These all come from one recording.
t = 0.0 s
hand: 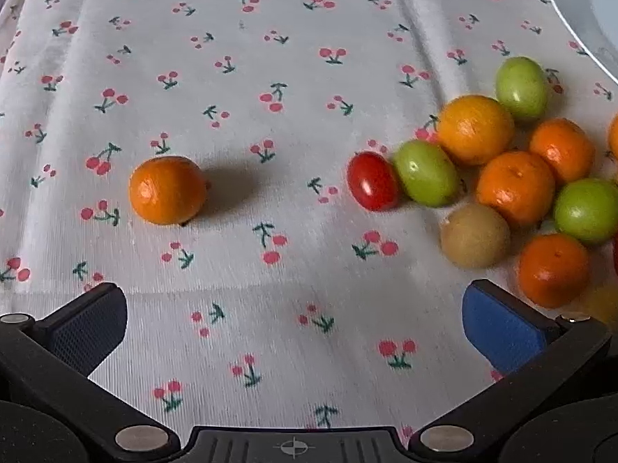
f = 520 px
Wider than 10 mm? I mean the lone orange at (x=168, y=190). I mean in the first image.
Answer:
Yes.
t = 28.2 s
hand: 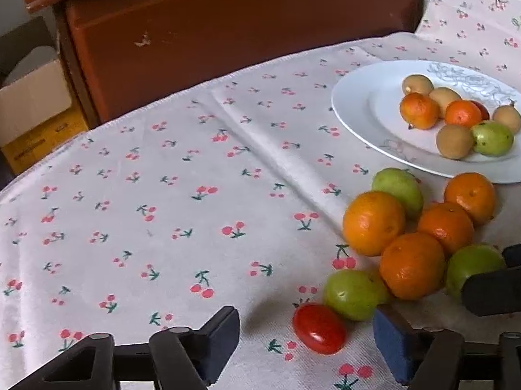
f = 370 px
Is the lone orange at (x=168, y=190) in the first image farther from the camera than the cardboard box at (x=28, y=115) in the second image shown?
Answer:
No.
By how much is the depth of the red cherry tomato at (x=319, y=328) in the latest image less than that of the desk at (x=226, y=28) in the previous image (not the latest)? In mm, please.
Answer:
128
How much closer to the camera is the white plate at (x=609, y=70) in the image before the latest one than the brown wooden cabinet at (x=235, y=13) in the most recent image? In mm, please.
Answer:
78
